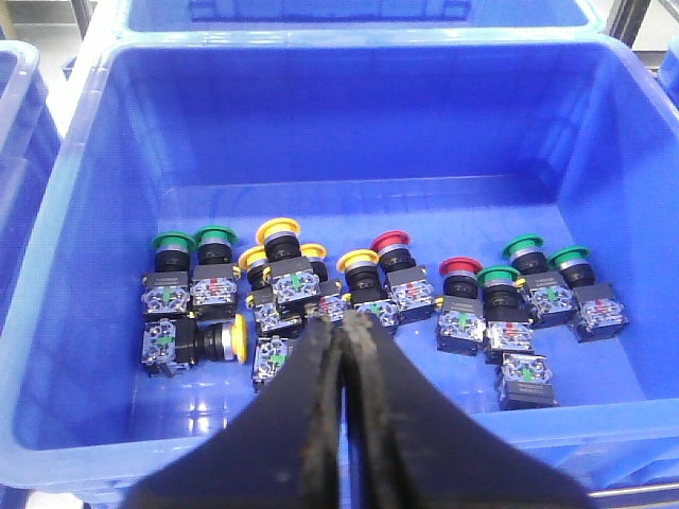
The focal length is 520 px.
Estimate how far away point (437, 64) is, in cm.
43.9
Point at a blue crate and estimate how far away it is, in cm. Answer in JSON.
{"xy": [470, 145], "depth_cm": 51.8}
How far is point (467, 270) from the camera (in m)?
0.443
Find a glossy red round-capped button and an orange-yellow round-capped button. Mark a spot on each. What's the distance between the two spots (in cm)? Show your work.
Glossy red round-capped button: at (460, 262), depth ≈ 44.9 cm
Orange-yellow round-capped button: at (277, 225), depth ≈ 43.3 cm
Difference in the image plane ≈ 16.0 cm
Depth difference = 44.9 − 43.3 = 1.6 cm
Straight-line distance = √(difference in the image plane² + depth difference²) = √(16.0² + 1.6²) = 16.1 cm
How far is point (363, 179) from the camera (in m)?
0.541
